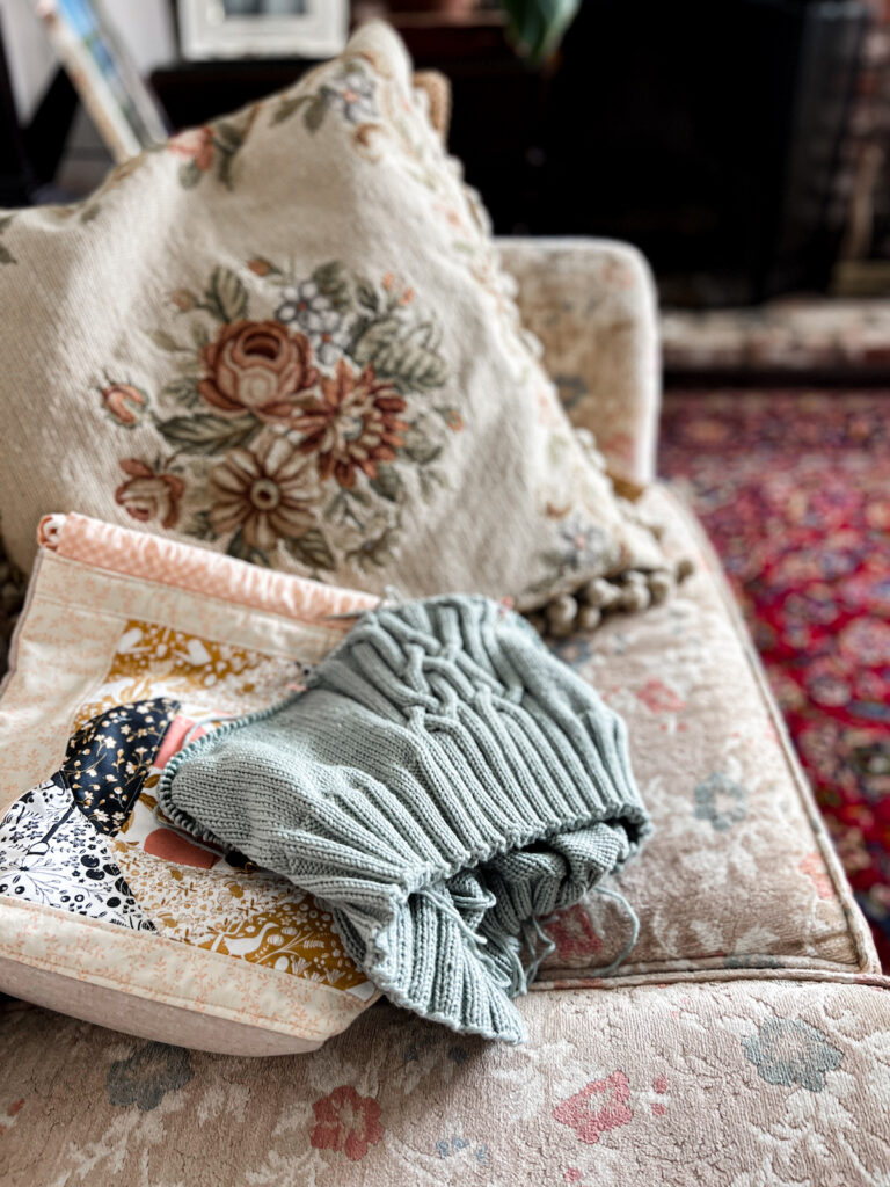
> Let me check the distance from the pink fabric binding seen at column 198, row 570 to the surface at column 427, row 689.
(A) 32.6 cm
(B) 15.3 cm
B
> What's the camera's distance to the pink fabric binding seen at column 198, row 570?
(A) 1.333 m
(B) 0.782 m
B
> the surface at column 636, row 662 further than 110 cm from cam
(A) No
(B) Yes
A
